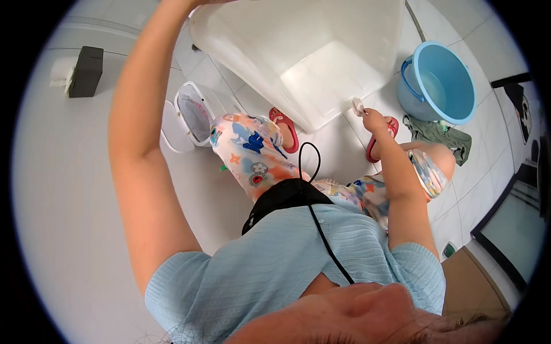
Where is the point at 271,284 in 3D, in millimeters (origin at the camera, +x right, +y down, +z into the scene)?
(-14, 136, 195)

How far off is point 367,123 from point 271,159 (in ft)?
0.997

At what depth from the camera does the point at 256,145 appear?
44.2cm

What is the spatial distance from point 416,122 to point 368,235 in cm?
71.2

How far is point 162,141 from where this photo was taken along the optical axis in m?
0.506

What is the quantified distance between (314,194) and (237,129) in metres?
0.243

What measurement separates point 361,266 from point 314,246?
84mm

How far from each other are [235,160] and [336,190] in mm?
268

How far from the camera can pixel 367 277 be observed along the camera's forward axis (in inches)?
7.68

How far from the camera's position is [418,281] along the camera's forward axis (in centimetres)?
14.7

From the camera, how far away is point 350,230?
0.278 m

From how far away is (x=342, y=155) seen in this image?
2.647ft

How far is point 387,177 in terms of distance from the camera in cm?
35.7

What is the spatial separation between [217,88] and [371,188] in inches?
33.69

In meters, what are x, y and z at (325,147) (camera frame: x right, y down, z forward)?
(0.202, -0.142, 0.817)

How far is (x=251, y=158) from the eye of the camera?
43.8 centimetres

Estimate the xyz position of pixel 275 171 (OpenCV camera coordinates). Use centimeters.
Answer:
(-1.9, -1.4, 47.9)

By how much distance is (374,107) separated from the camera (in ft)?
2.334
